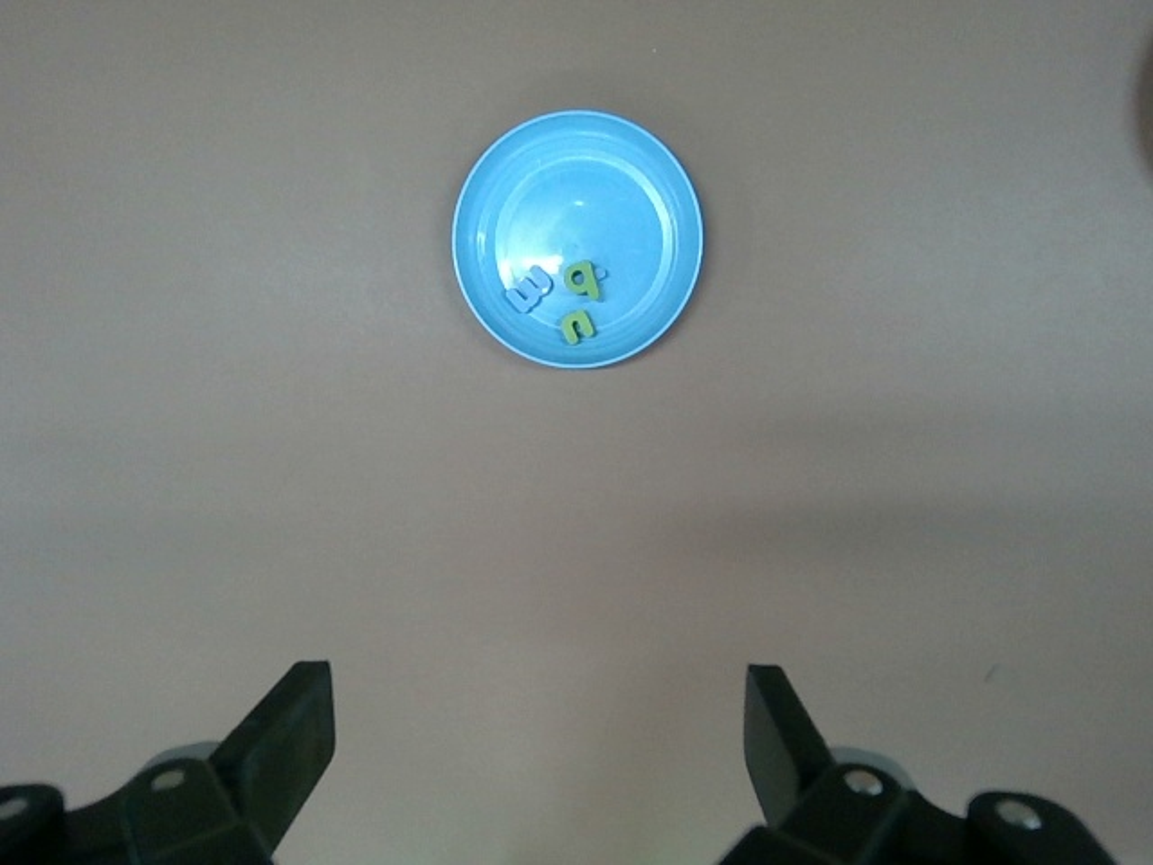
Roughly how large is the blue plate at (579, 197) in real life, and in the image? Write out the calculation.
Physical span ≈ 19.9 cm
Edge pixels: (578, 110), (578, 366)
Span in the image = 366 - 110 = 256 px
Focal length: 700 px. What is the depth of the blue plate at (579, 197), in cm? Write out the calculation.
Depth = focal length · physical span / span in the image = 700 · 19.9 / 256 = 54.4 cm
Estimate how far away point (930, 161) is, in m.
0.551
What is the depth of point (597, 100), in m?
0.559
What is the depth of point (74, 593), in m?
0.649
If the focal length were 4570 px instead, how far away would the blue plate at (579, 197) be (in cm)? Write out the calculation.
Depth = focal length · physical span / span in the image = 4570 · 19.9 / 256 = 355.2 cm
